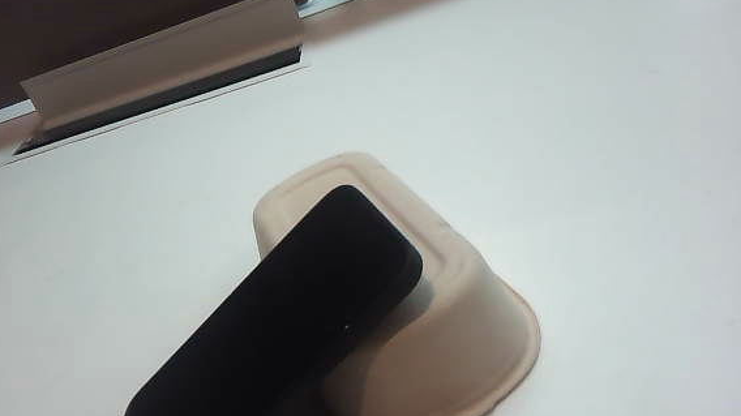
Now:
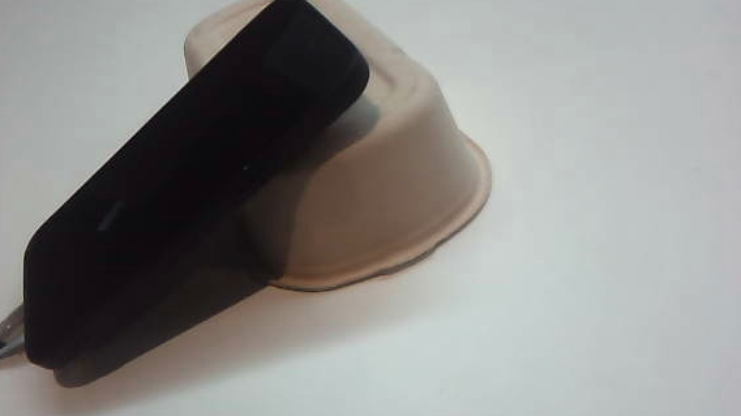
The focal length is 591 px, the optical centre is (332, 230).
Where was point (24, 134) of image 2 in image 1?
[109, 291]
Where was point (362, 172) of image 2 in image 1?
[422, 346]
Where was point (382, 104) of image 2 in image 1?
[436, 281]
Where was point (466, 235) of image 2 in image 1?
[522, 392]
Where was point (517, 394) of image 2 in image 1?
out of view
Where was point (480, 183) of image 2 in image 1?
[530, 338]
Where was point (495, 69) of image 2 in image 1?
[531, 218]
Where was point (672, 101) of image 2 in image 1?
[701, 249]
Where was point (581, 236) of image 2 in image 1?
[630, 393]
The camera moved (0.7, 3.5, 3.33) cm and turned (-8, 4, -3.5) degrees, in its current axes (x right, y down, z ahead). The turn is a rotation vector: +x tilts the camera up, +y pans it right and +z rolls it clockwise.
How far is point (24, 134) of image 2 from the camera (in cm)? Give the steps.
In image 1: (109, 291)
Lens distortion: small
Corrected for the turn = (109, 291) rotated by (8, -4, 3.5) degrees = (60, 193)
Parallax in y = 193 − 134 = 59 px
Pixels from centre = 193 − 230 = -37 px
Depth = (focal length × move down − pixels from centre × move ahead) / parallax = (591 × 3.5 − (-37) × 3.33) / 59 = (2068.5 − (-123.21)) / 59 = 2191.71 / 59 = 37.1 cm
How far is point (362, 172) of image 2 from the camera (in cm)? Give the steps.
In image 1: (422, 346)
Lens distortion: small
Corrected for the turn = (422, 346) rotated by (8, -4, 3.5) degrees = (374, 265)
Parallax in y = 265 − 172 = 93 px
Pixels from centre = 265 − 230 = 35 px
Depth = (focal length × move down − pixels from centre × move ahead) / parallax = (591 × 3.5 − 35 × 3.33) / 93 = (2068.5 − 116.55) / 93 = 1951.95 / 93 = 21.0 cm
